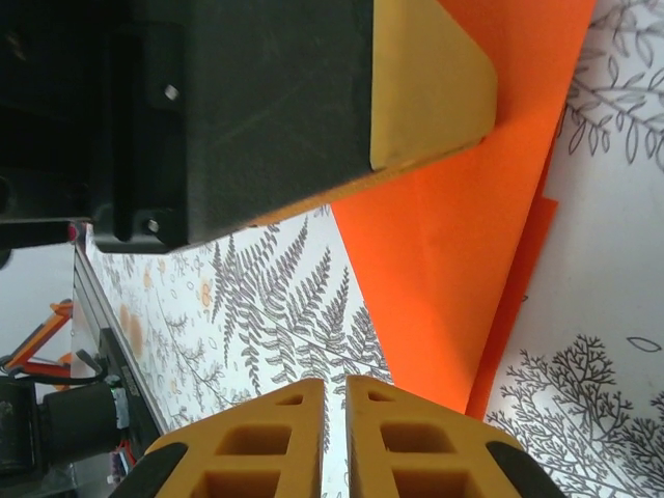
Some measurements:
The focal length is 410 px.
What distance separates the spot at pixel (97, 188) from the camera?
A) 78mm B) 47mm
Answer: A
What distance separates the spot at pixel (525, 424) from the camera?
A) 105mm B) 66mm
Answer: A
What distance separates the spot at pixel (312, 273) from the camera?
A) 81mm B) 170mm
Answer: B
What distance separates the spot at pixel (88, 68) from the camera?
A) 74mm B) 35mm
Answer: A
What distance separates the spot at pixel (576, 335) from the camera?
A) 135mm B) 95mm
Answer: B
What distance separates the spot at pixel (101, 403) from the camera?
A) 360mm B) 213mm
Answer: A
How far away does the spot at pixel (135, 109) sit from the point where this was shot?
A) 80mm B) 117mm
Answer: A
